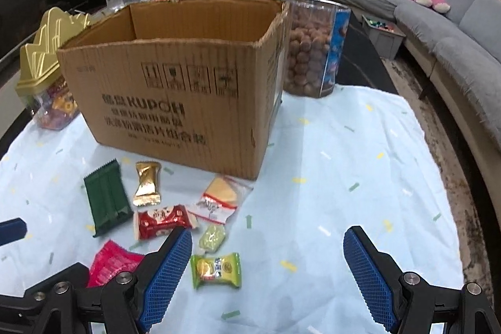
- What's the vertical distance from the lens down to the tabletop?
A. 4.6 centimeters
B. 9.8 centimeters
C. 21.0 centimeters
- C
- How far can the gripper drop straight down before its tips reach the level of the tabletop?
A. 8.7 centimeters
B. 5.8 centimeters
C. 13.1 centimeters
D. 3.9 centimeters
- A
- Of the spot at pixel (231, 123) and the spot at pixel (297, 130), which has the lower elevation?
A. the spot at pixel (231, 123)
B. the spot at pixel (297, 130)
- B
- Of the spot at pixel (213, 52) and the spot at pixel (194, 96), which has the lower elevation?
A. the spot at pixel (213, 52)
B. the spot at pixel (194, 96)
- B
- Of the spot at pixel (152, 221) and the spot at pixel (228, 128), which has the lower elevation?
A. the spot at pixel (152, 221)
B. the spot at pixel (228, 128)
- A
